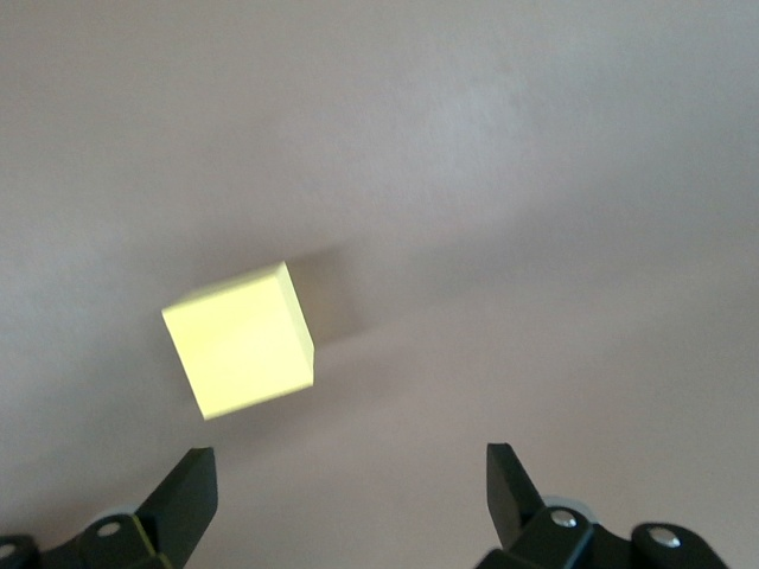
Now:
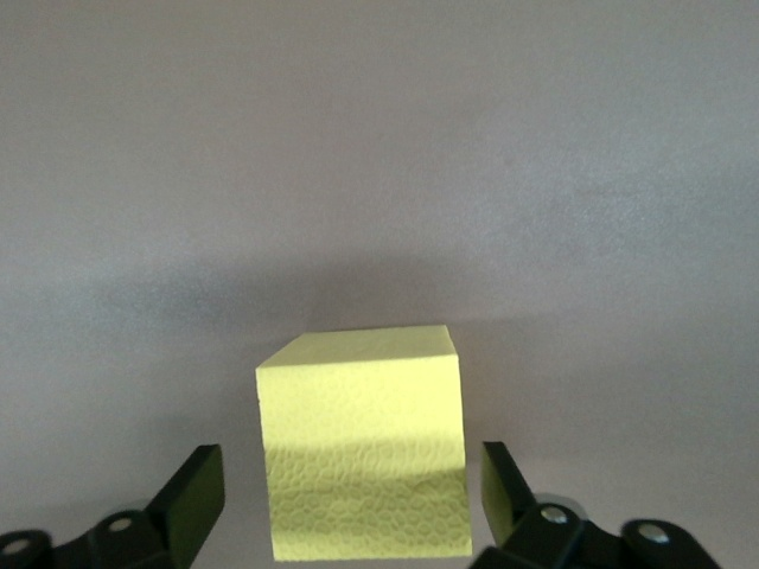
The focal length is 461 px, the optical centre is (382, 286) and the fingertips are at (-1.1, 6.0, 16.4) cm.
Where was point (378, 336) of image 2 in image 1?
[239, 278]
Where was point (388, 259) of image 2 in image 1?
[235, 228]
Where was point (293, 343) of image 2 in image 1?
[185, 294]
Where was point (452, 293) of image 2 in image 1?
[283, 241]
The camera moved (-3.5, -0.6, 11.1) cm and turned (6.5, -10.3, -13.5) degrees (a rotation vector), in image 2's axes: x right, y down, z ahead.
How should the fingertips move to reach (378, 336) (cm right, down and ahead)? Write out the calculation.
In image 1: (239, 278)
Lens distortion: small
Without the rotation = (239, 278) rotated by (-6.5, 10.3, 13.5) degrees = (325, 307)
Parallax in x = 325 - 378 = -53 px
Pixels from centre = 325 - 382 = -57 px
Depth = (focal length * move right - pixels from centre * move ahead) / parallax = (461 * (-3.5) - (-57) * 11.1) / (-53) = (-1613.5 - (-632.7)) / (-53) = -980.8 / (-53) = 18.5 cm
Right of the camera = (x - centre x) * depth / focal length = (378 - 382) * 18.5 / 461 = -0.2 cm
Down from the camera = (y - centre y) * depth / focal length = (336 - 286) * 18.5 / 461 = 2.0 cm
Offset = (right, down, depth) - fingertips = (-0.2, 2.0, 18.5) - (-1.1, 6.0, 16.4) = (0.9, -4.0, 2.1) cm
Would closing now pinch that exact spot? no
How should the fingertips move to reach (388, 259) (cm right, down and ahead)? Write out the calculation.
In image 1: (235, 228)
Lens distortion: small
Without the rotation = (235, 228) rotated by (-6.5, 10.3, 13.5) degrees = (333, 260)
Parallax in x = 333 - 388 = -55 px
Pixels from centre = 333 - 382 = -49 px
Depth = (focal length * move right - pixels from centre * move ahead) / parallax = (461 * (-3.5) - (-49) * 11.1) / (-55) = (-1613.5 - (-543.9)) / (-55) = -1069.6 / (-55) = 19.4 cm
Right of the camera = (x - centre x) * depth / focal length = (388 - 382) * 19.4 / 461 = 0.3 cm
Down from the camera = (y - centre y) * depth / focal length = (259 - 286) * 19.4 / 461 = -1.1 cm
Offset = (right, down, depth) - fingertips = (0.3, -1.1, 19.4) - (-1.1, 6.0, 16.4) = (1.4, -7.1, 3.0) cm
Would closing now pinch that exact spot? no
